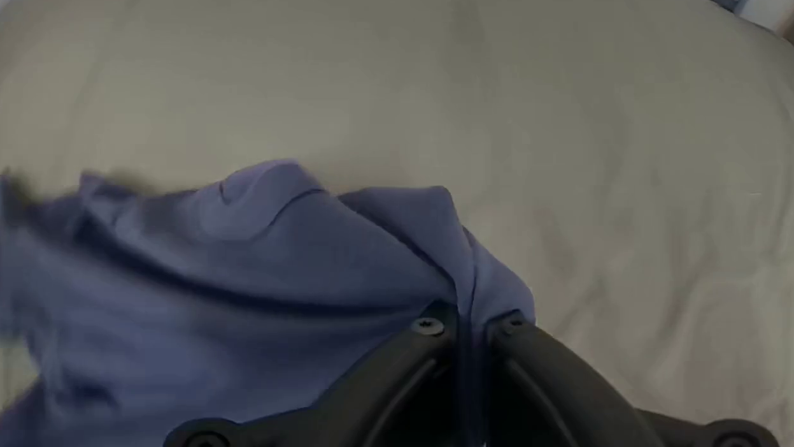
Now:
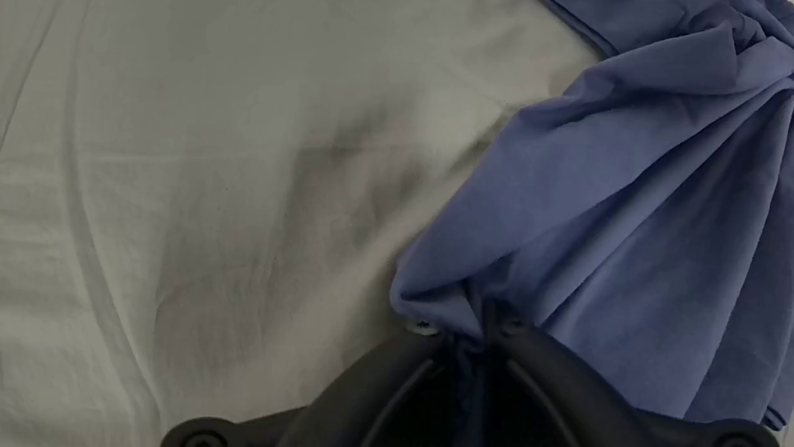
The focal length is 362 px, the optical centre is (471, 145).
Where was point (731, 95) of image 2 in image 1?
hidden
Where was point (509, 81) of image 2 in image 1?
hidden
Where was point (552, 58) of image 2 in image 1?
hidden
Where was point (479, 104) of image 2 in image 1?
hidden
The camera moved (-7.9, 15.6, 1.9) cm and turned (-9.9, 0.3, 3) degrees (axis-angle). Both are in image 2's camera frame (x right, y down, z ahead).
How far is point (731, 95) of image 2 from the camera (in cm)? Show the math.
Same point in image 1: hidden, so can't triangulate
Estimated depth ≈ 16.2 cm
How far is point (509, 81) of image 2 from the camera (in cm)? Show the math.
Same point in image 1: hidden, so can't triangulate
Estimated depth ≈ 16.5 cm
